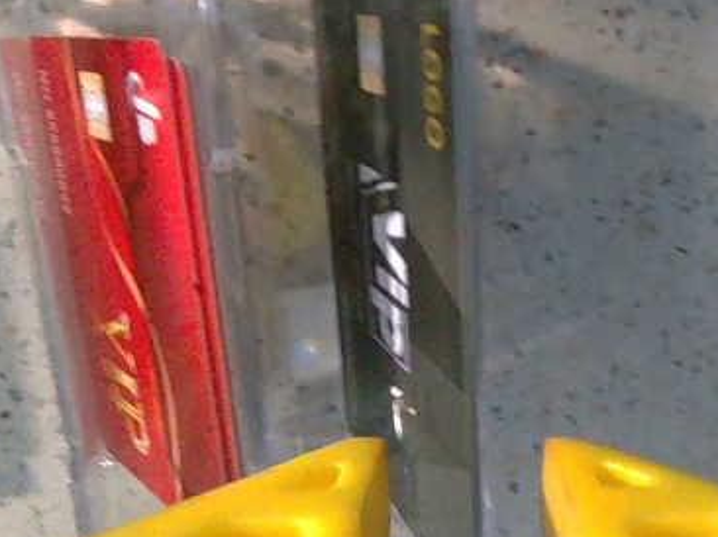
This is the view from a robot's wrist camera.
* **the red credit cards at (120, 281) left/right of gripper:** left
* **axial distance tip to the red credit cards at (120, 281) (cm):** 4.3
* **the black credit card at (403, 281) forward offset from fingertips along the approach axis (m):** 0.027
